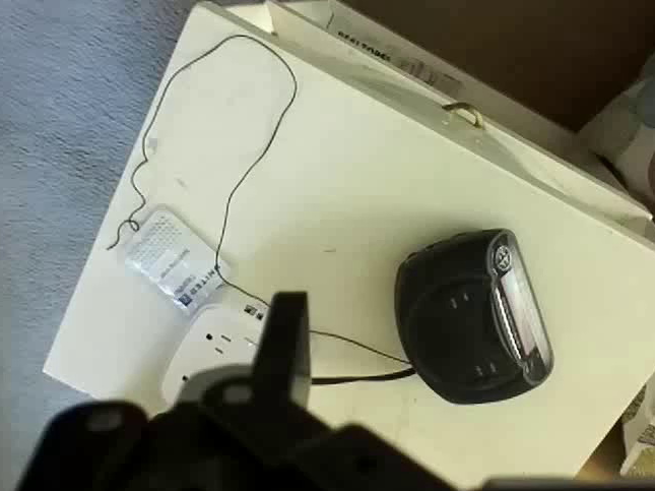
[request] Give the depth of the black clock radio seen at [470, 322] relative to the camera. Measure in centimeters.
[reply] The depth is 55.4 centimeters.
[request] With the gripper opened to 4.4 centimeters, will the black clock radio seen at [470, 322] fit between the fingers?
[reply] no
